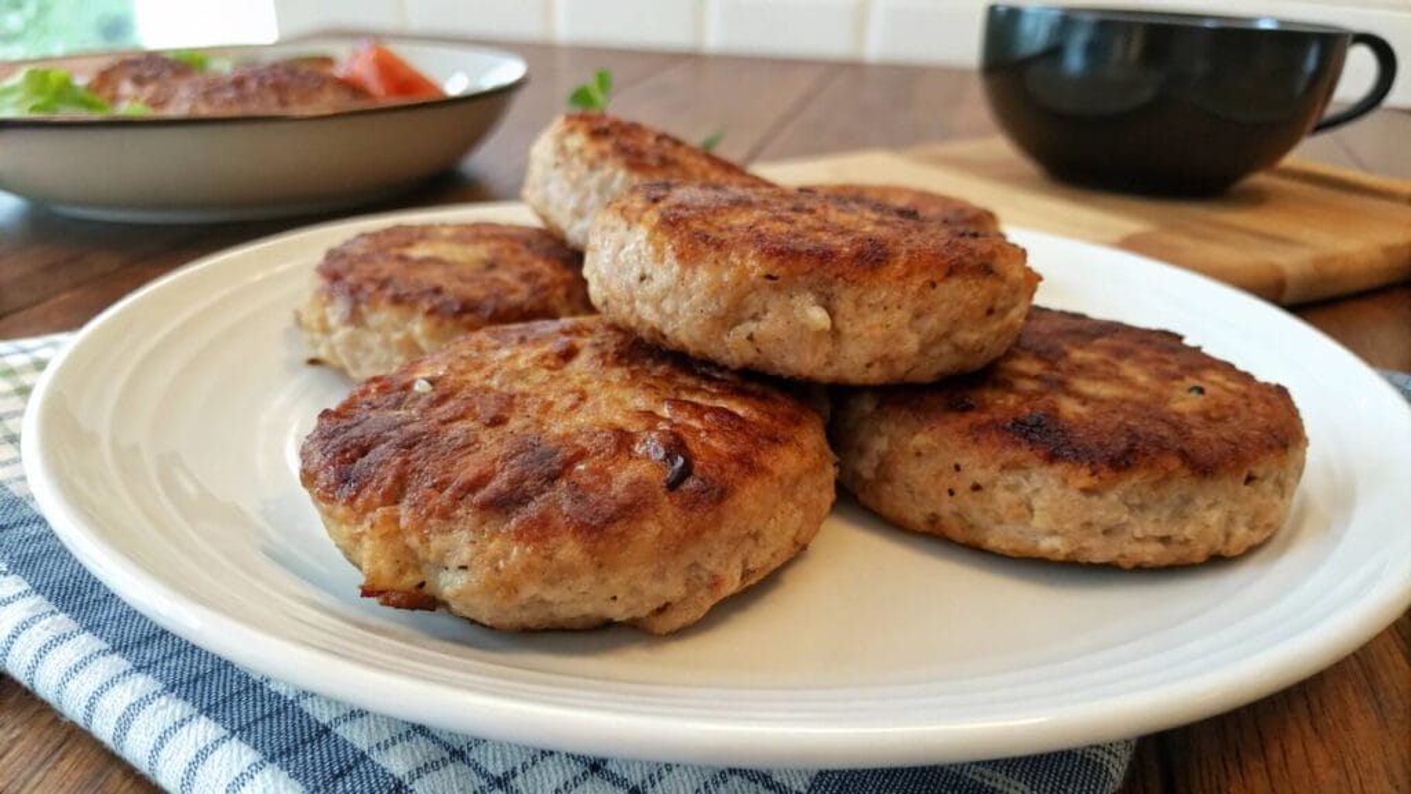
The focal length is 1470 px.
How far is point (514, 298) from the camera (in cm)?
28.9
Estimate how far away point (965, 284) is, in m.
0.23
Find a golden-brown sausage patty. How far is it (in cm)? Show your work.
Pixel: (568, 479)
Opposite edges: (301, 474), (830, 484)
Apparent size = √((830 - 301)² + (484 - 474)²) = 529 px
True size ≈ 7.6 cm
Depth = focal length · true size / apparent size = 1470 · 7.6 / 529 = 21.1 cm
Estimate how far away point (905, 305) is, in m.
0.23
